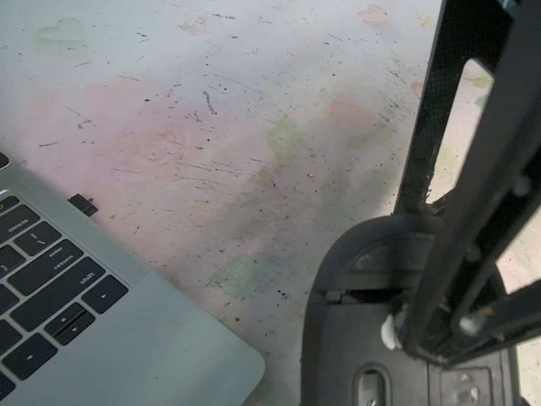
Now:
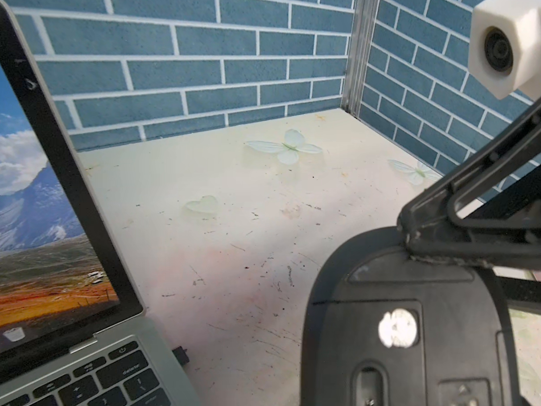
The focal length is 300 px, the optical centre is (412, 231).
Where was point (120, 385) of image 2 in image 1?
[10, 243]
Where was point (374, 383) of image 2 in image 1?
moved
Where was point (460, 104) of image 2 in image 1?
out of view
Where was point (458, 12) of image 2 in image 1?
out of view
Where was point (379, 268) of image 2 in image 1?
moved
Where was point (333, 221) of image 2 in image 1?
[255, 32]
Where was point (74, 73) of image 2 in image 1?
out of view
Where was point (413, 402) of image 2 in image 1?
moved
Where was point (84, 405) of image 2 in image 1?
out of view
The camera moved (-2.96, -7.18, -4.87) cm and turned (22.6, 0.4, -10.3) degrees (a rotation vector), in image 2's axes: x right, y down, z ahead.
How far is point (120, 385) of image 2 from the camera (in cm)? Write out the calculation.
In image 1: (10, 243)
Lens distortion: small, but non-square pixels can throw off triangulation
Depth by eye ~ 21.6 cm
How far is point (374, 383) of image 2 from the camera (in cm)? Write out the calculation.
In image 1: it moved, so can't triangulate
Depth by eye ~ 6.8 cm
